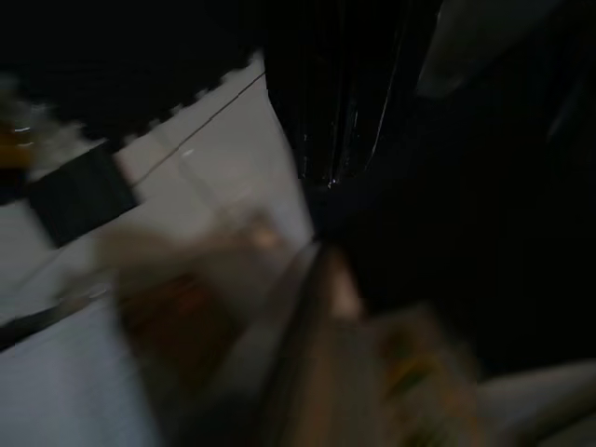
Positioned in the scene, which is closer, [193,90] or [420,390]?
[420,390]

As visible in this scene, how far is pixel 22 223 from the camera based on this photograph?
745 millimetres

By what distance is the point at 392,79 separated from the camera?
2.62 inches

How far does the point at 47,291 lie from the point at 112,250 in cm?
17.3

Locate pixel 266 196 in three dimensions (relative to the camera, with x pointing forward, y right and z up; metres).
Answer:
(0.681, -0.058, 0.059)

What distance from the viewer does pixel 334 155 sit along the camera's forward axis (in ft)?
0.279

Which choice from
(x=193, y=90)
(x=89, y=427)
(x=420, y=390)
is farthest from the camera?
(x=193, y=90)

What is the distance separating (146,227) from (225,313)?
0.230 m

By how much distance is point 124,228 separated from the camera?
72.7cm

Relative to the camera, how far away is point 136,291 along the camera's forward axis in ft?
2.475

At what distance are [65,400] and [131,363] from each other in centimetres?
6.8

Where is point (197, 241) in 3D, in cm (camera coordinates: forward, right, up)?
(71.8, -19.5, -2.4)

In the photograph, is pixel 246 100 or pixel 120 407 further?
pixel 246 100

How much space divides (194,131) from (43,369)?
446 mm

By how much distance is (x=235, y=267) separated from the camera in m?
0.723

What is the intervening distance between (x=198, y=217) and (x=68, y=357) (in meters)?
0.383

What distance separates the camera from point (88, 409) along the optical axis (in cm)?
34.5

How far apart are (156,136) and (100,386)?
0.464 meters

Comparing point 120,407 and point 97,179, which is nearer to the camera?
point 120,407

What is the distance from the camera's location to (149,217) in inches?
28.18

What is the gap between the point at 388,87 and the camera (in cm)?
6.8

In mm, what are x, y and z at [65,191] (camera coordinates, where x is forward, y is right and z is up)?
(710, -451, 73)

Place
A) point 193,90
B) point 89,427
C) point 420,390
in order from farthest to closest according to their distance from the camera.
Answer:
point 193,90 > point 89,427 > point 420,390
